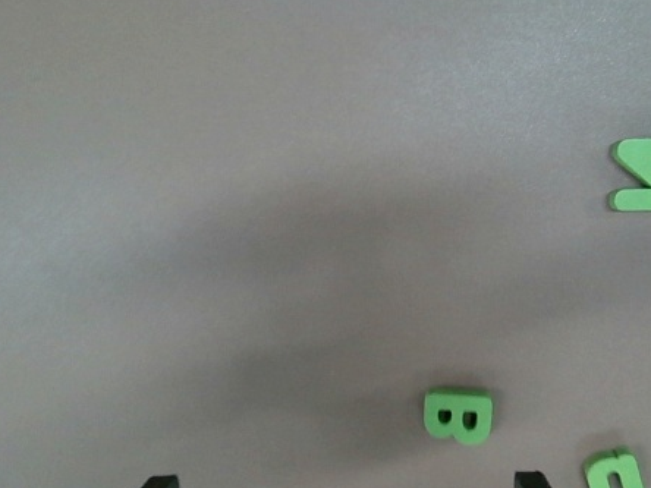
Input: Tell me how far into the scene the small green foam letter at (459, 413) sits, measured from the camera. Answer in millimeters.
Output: 261 millimeters
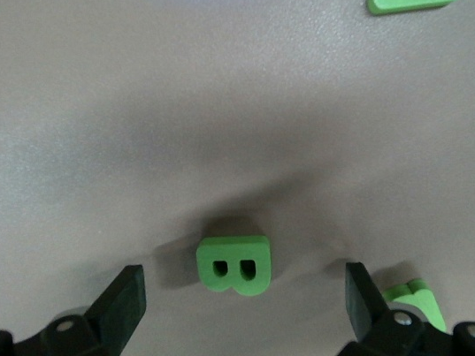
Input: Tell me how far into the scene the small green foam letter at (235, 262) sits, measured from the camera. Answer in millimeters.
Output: 141 millimeters
